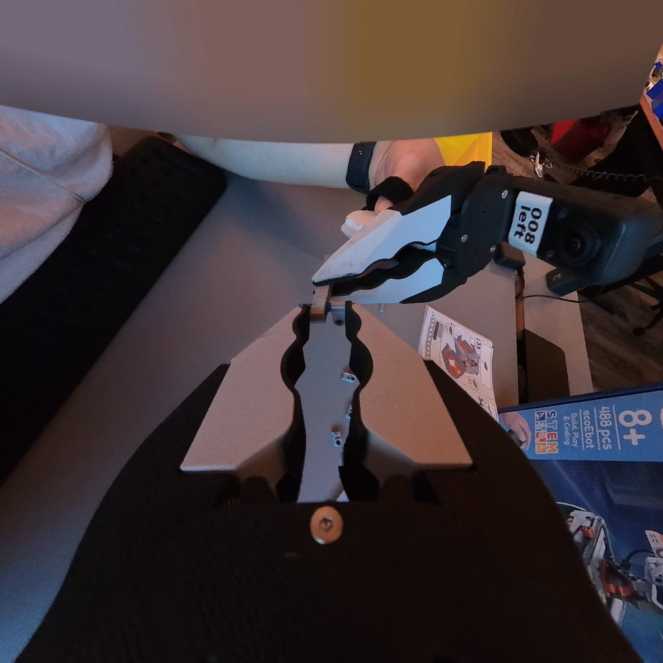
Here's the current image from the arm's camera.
- Depth reading at the point at (x=173, y=301)?
1: 40.3 cm
2: 28.3 cm
- 2
- Work out how far the point at (x=234, y=289) is from the camera's viewpoint.
1: 153.1 cm
2: 31.3 cm
3: 90.2 cm
4: 53.2 cm
- 2
- I want the one farther from the camera, the point at (x=489, y=151) or the point at (x=451, y=492).
1: the point at (x=451, y=492)
2: the point at (x=489, y=151)
- 2
